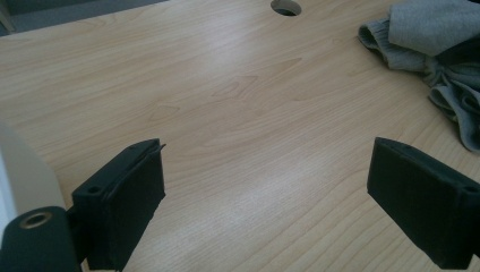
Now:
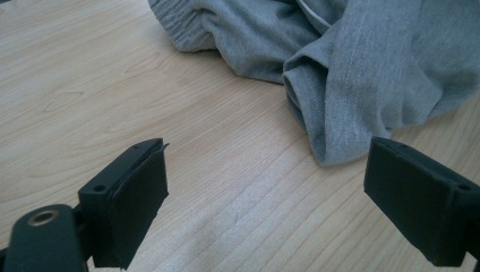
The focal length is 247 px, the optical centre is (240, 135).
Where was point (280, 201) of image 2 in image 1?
[338, 222]
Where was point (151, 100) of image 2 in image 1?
[235, 124]
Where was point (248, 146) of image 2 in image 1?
[313, 175]
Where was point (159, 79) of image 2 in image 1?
[240, 107]
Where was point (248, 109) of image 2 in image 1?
[312, 144]
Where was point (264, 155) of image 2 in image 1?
[325, 184]
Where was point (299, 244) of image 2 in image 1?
[353, 257]
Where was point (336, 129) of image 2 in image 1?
hidden
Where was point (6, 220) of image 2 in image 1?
hidden
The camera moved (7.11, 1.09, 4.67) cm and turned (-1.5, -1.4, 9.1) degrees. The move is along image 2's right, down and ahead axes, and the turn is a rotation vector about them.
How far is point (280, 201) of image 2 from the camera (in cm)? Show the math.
Same point in image 1: (338, 222)
Lens distortion: small
Corrected for the turn = (338, 222) rotated by (1.5, 1.4, -9.1) degrees = (356, 199)
Parallax in x = 356 - 280 = 76 px
Pixels from centre = 356 - 240 = 116 px
Depth = (focal length * move right - pixels from centre * move ahead) / parallax = (247 * 7.11 - 116 * 4.67) / 76 = (1756.17 - 541.72) / 76 = 1214.45 / 76 = 16.0 cm
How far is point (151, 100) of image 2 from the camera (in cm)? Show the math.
Same point in image 1: (235, 124)
Lens distortion: small
Corrected for the turn = (235, 124) rotated by (1.5, 1.4, -9.1) degrees = (239, 118)
Parallax in x = 239 - 151 = 88 px
Pixels from centre = 239 - 240 = -1 px
Depth = (focal length * move right - pixels from centre * move ahead) / parallax = (247 * 7.11 - (-1) * 4.67) / 88 = (1756.17 - (-4.67)) / 88 = 1760.84 / 88 = 20.0 cm
